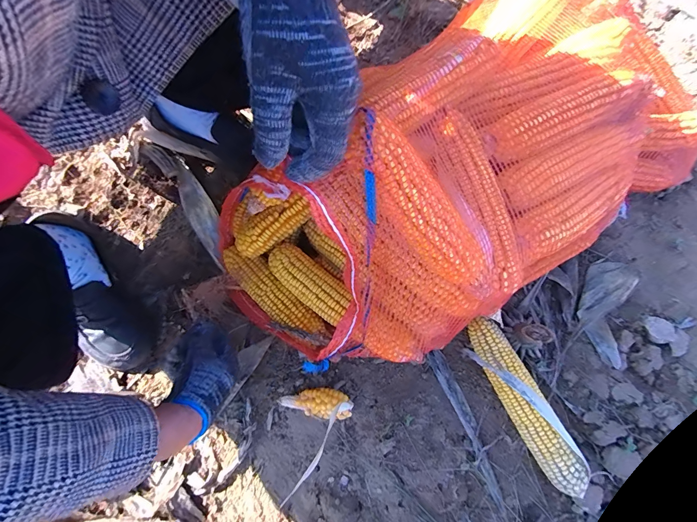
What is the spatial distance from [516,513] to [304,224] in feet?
1.557

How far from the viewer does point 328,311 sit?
1.412 ft

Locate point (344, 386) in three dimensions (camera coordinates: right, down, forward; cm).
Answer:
(-0.6, 18.1, 49.9)

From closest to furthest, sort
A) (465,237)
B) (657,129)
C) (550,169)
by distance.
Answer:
(465,237) → (550,169) → (657,129)

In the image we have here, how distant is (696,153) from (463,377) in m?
0.496

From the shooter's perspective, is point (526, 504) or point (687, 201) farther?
point (687, 201)

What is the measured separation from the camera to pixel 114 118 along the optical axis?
31.6 centimetres

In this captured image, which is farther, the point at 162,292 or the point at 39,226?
the point at 162,292

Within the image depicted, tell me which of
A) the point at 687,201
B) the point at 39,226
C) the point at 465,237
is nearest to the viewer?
the point at 465,237

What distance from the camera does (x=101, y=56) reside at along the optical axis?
0.947 feet

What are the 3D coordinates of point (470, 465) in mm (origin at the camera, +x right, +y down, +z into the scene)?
(167, 279, 473)

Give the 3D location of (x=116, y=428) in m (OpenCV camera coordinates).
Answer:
(-0.188, 0.135, 0.280)

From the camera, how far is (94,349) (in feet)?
1.563

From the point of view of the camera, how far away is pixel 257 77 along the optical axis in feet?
0.713

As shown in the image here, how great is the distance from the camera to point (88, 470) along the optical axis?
10.02 inches

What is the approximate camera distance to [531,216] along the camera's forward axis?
0.369 m

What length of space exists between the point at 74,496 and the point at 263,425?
255 millimetres

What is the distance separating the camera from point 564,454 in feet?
1.418

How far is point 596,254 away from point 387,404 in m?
0.411

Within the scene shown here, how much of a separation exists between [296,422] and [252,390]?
0.078 m

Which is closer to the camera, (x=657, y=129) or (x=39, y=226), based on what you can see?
(x=39, y=226)

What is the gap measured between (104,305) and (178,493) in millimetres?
267

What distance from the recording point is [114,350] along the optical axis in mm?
475
